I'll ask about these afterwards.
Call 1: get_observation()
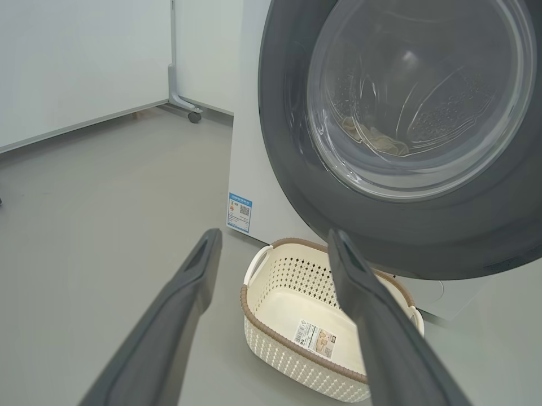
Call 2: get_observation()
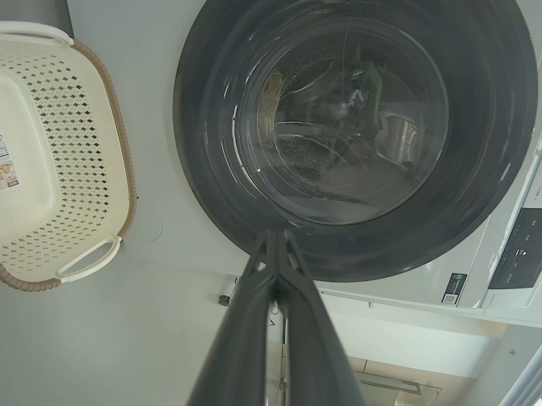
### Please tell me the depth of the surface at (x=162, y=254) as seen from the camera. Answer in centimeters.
55.6

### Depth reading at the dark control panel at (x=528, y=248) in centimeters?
36.9

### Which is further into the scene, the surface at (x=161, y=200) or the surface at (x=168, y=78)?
surface at (x=161, y=200)

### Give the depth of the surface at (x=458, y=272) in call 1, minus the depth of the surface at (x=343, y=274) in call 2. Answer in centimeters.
-11.6

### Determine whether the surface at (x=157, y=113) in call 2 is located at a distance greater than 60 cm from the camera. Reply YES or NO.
NO

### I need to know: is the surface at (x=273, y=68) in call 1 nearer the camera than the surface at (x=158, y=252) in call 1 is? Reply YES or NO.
YES

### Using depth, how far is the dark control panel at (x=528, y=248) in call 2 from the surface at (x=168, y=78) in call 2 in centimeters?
57.7

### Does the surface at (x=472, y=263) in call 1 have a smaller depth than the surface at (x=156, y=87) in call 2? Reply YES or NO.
YES

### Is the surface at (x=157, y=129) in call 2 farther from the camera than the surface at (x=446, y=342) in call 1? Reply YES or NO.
NO

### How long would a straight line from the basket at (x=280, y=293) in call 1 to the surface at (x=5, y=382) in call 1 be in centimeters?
51.3

